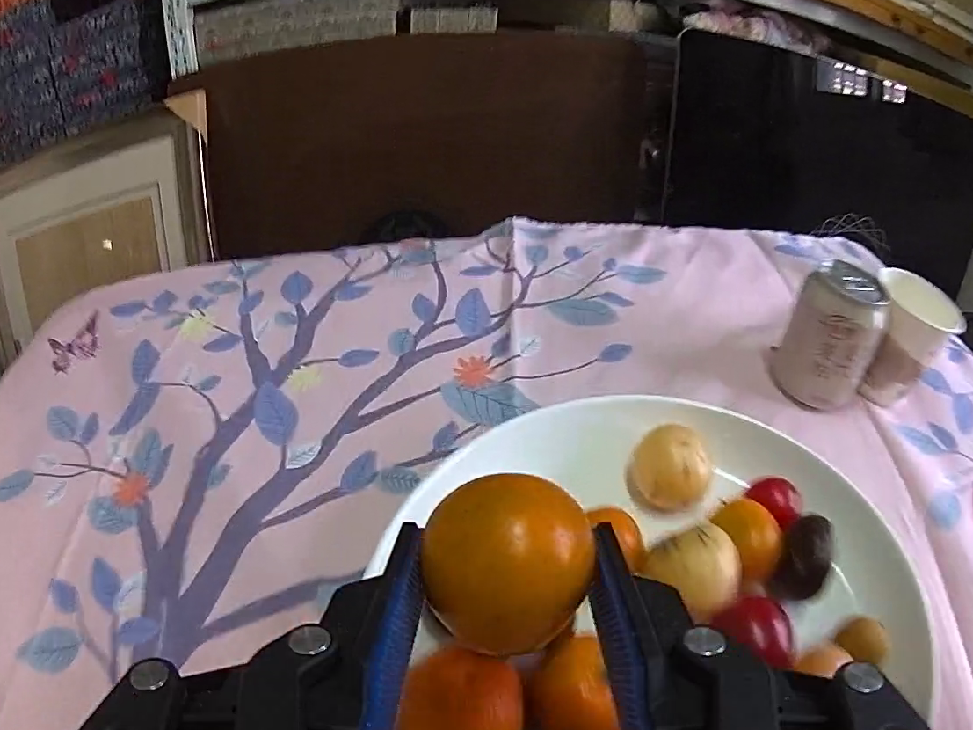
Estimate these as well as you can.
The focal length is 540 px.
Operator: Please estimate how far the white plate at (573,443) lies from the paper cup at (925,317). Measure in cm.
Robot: Around 26.8 cm.
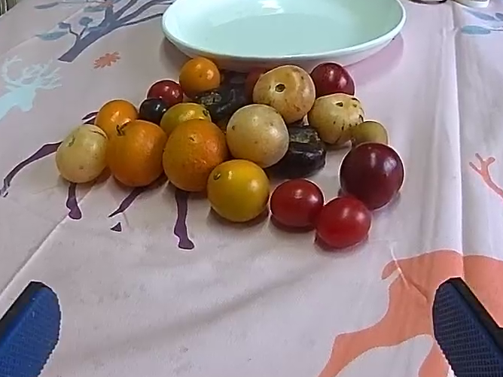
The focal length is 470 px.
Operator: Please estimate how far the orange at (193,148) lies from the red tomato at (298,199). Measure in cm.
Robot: Around 7.3 cm.
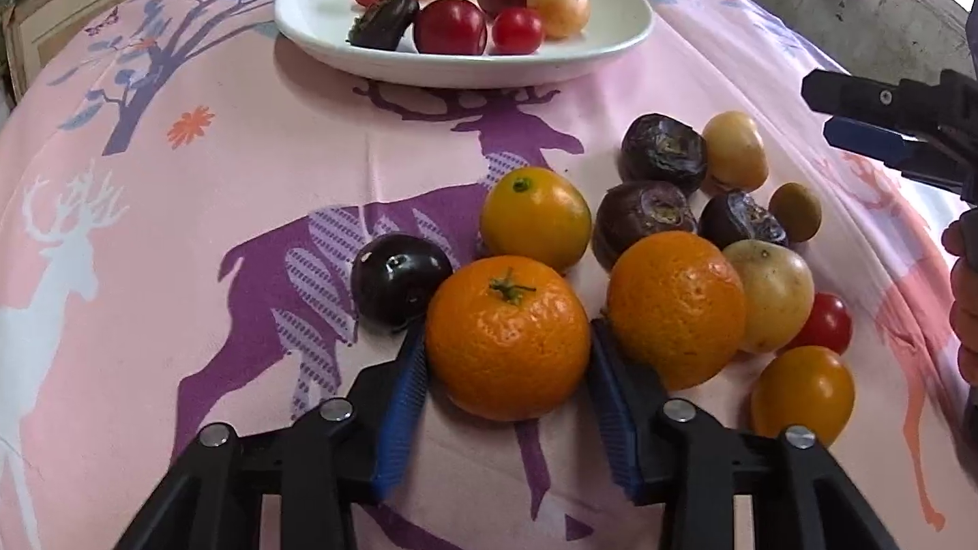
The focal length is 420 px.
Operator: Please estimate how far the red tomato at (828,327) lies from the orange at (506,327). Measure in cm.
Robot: Around 12.2 cm.
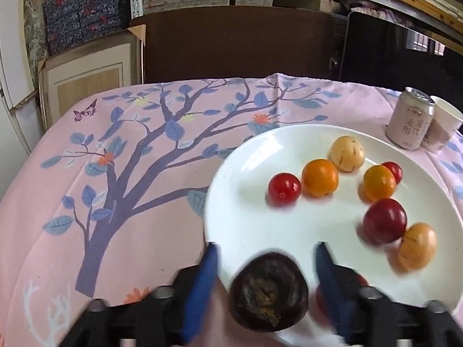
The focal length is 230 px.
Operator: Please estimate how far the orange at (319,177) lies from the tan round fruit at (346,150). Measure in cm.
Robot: Around 6.0 cm.
